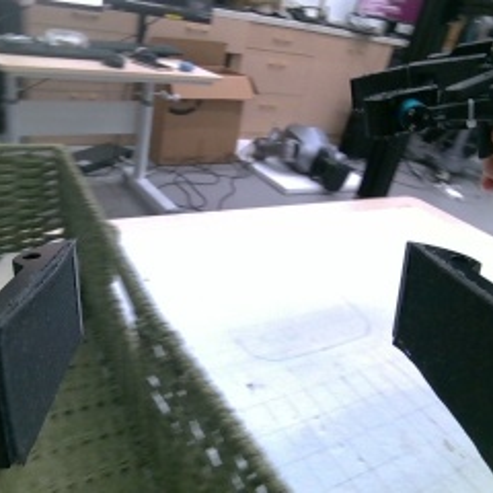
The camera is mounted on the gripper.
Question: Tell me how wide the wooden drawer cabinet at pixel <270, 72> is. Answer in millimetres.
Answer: 234 mm.

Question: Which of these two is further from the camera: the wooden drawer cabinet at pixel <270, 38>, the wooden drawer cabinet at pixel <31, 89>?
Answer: The wooden drawer cabinet at pixel <270, 38>.

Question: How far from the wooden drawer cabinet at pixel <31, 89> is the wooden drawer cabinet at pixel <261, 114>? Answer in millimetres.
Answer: 1546 mm.

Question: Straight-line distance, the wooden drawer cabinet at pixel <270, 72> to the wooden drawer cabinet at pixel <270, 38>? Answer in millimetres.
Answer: 218 mm.

